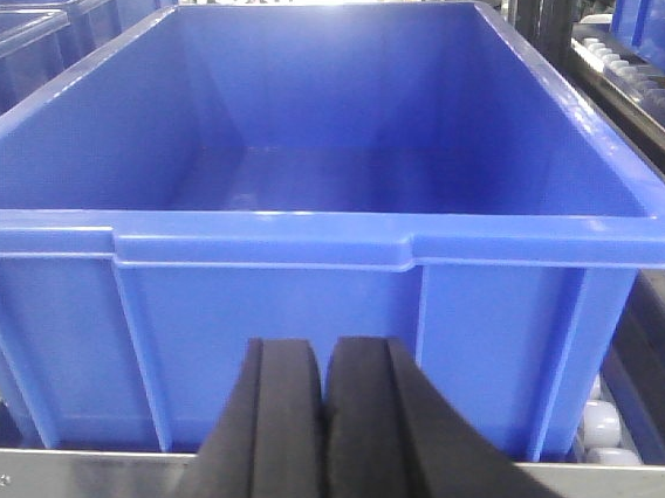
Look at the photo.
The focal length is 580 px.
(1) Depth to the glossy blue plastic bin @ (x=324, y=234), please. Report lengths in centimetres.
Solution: I'd estimate 23.7 centimeters.
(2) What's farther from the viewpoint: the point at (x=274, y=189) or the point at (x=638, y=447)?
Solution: Looks like the point at (x=274, y=189).
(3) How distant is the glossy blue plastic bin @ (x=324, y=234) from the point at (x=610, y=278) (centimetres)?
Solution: 12.5 centimeters or so.
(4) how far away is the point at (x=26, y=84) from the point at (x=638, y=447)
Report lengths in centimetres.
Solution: Straight line: 60.7 centimeters.
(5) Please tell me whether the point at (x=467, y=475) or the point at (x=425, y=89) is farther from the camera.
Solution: The point at (x=425, y=89), I'd say.
